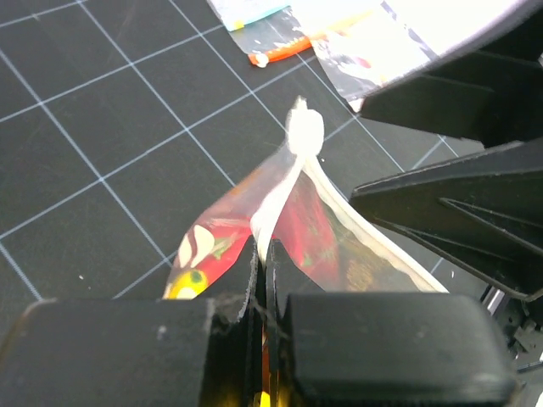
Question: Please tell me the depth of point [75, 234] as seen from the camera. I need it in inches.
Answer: Approximately 12.5 inches.

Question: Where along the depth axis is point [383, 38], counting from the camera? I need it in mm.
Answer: Approximately 539 millimeters.

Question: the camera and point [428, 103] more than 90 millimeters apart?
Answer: Yes.

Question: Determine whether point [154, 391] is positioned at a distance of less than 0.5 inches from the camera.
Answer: No.

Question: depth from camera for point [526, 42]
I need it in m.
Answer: Approximately 0.159 meters.

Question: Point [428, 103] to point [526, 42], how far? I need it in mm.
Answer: Approximately 49 millimeters.

